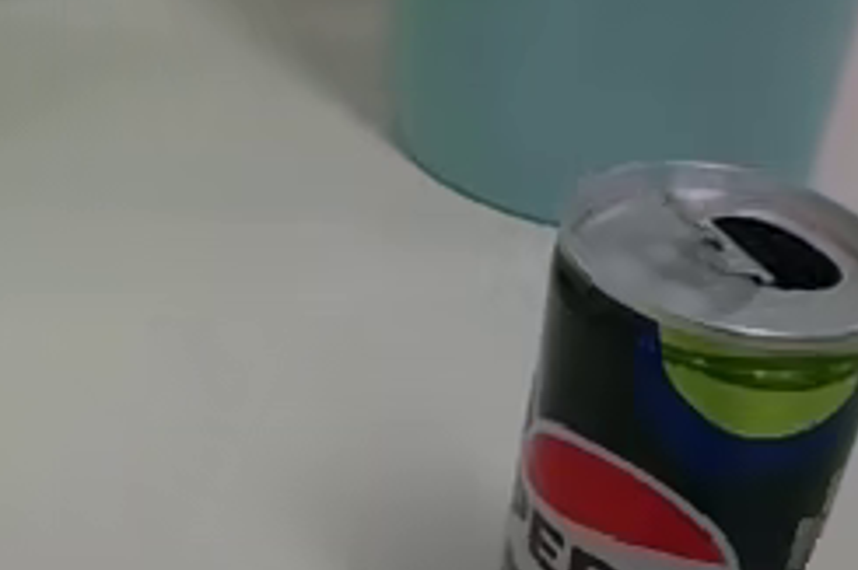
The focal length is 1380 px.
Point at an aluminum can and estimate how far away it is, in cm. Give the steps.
Pixel: (695, 508)
Edges: (519, 457), (821, 533)
Span in the image = √((821 - 519)² + (533 - 457)²) = 311 px
True span ≈ 4.8 cm
Depth = focal length · true span / span in the image = 1380 · 4.8 / 311 = 21.3 cm
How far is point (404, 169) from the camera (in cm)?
44.5
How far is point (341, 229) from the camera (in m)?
0.407
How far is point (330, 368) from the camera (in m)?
0.346
